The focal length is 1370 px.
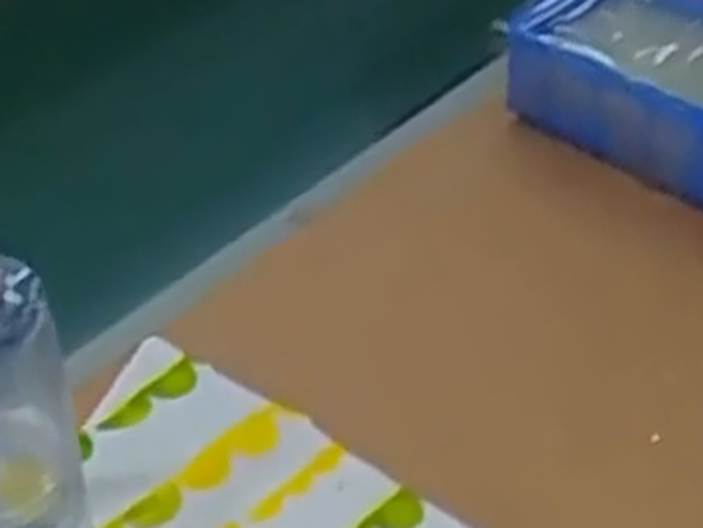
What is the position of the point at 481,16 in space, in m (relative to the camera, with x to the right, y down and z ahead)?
(0.118, -0.227, 1.267)

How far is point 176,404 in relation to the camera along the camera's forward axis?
21.55 inches

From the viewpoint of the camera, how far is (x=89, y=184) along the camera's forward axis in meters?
0.97

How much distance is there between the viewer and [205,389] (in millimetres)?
553

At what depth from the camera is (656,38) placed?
0.67 meters

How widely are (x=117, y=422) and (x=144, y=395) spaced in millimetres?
18

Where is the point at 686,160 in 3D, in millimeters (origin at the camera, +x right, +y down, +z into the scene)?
(151, -47, 637)

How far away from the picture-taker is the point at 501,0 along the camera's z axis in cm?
129.0

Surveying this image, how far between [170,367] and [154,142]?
0.46 m

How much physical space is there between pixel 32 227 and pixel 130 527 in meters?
0.49

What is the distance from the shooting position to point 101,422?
1.769ft

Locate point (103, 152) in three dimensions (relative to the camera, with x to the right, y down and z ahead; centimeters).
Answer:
(-17.6, -7.9, 95.7)

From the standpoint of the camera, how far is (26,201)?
92.9 cm

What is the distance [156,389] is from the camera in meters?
0.55

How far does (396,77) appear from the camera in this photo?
1.22 metres
